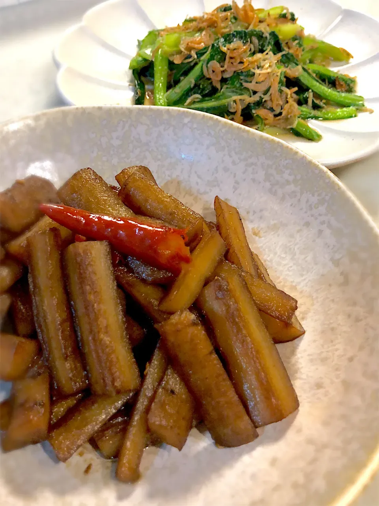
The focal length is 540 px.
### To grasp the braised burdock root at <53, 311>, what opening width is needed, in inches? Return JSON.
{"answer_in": 0.4}

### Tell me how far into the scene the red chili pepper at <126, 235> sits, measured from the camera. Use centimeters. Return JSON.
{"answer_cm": 15.4}

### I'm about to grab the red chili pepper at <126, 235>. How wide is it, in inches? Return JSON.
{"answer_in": 0.4}

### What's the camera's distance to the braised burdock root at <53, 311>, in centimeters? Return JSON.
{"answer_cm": 15.1}

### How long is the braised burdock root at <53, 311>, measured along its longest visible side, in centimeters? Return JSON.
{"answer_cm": 4.6}

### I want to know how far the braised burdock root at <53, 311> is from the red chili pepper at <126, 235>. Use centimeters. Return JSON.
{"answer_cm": 2.9}

